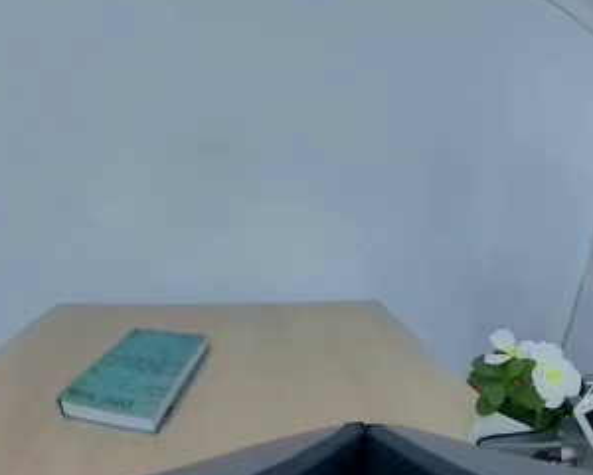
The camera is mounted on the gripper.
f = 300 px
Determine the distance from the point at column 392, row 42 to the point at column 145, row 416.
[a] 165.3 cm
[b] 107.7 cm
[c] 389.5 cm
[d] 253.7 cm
b
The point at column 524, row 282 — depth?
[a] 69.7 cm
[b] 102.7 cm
b
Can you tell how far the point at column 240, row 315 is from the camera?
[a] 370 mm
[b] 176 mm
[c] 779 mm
c
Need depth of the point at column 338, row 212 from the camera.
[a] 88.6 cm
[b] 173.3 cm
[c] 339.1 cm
a
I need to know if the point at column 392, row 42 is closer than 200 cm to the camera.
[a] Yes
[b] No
a
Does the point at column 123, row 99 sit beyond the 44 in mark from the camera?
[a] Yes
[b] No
b
